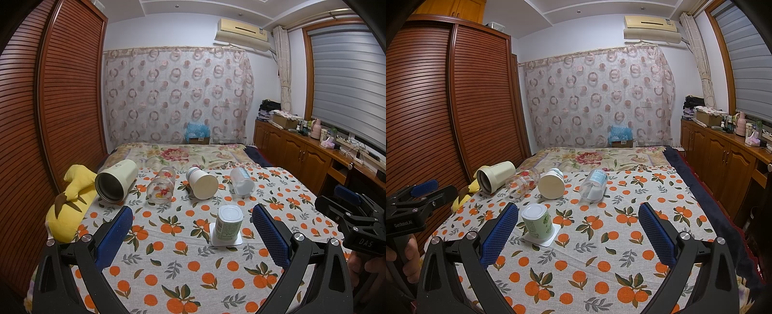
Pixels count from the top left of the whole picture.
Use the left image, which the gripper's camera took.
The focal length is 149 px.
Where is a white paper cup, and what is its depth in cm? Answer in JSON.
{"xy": [202, 183], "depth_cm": 36.1}
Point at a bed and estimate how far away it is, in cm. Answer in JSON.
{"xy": [193, 266], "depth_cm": 21.0}
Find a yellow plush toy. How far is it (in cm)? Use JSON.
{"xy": [70, 208], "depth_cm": 38.6}
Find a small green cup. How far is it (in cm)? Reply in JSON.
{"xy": [229, 222], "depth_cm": 23.1}
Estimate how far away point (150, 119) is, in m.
2.094
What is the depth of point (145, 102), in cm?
197.9
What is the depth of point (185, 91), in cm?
199.7
